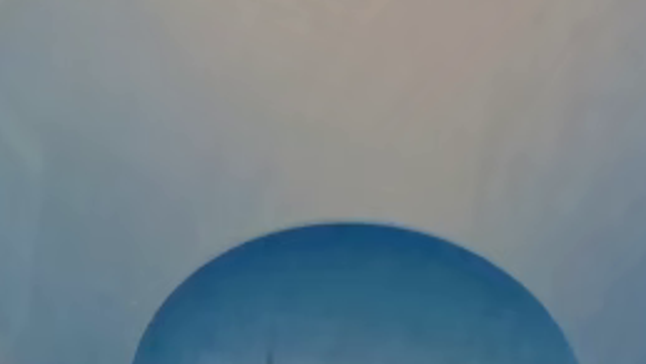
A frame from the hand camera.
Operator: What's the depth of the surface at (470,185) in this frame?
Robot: Roughly 0.070 m.
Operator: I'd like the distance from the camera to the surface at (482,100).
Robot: Somewhere near 0.068 m.
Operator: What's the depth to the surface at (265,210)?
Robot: Estimated at 0.073 m.
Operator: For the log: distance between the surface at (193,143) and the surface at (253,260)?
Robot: 0.012 m
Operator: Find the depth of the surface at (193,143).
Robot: 0.071 m.
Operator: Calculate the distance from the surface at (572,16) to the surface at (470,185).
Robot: My estimate is 0.016 m.
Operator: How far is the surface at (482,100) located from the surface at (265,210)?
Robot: The distance is about 0.021 m.
